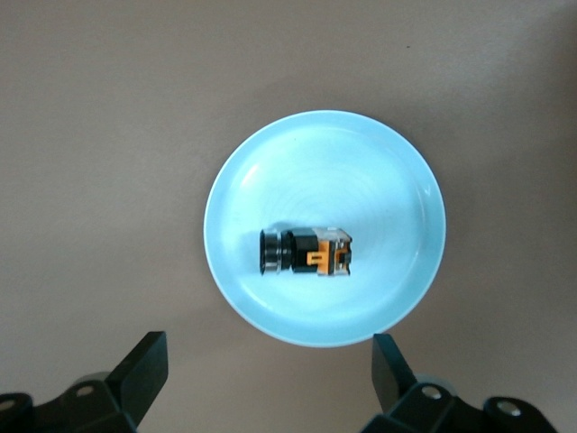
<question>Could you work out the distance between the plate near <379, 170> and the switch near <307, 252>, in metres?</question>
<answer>Looks like 0.086 m.</answer>
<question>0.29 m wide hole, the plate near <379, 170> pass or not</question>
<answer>yes</answer>
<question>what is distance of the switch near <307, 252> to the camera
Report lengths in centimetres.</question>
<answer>Roughly 24.9 cm from the viewpoint.</answer>
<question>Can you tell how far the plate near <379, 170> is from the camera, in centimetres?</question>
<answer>27.2 cm from the camera.</answer>
